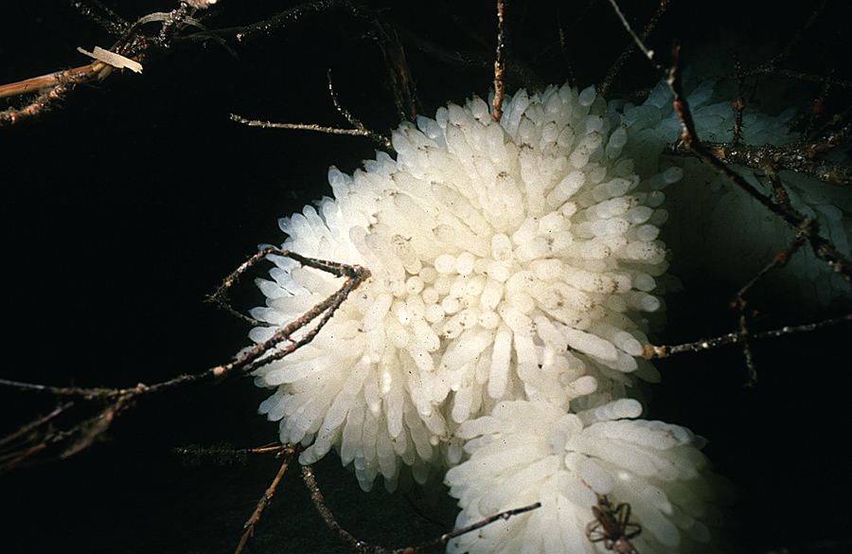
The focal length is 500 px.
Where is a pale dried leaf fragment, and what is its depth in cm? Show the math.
Location: (113, 59)
Opposite edges: (77, 47), (141, 68)
Apparent size = √((141 − 77)² + (68 − 47)²) = 67 px
Physical size ≈ 4.0 cm
Distance from the camera = focal length × physical size ÷ apparent size = 500 × 4.0 ÷ 67 = 29.9 cm
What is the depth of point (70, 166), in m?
0.33
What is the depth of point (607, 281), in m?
0.24
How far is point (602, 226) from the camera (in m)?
0.24
